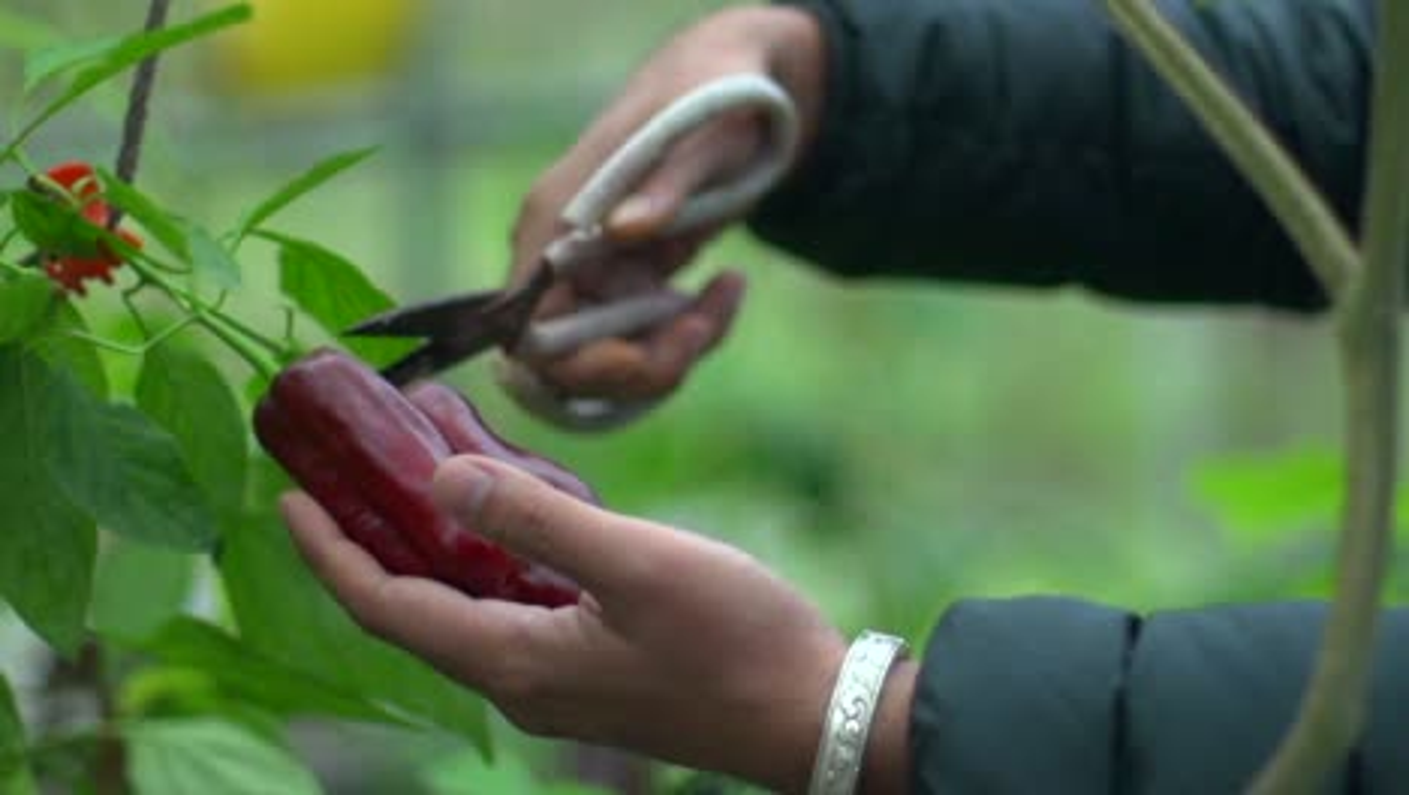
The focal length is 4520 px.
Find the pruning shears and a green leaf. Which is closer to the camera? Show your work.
Pruning shears: at (588, 242), depth ≈ 169.8 cm
Green leaf: at (326, 624), depth ≈ 147.1 cm
Depths: 147.1 < 169.8
Closer: green leaf
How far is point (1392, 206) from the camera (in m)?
1.103
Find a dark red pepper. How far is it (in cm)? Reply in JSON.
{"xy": [389, 474], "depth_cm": 139.1}
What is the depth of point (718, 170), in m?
1.774
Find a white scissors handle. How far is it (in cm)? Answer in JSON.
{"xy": [684, 221], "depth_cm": 174.8}
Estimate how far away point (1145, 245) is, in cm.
196.6
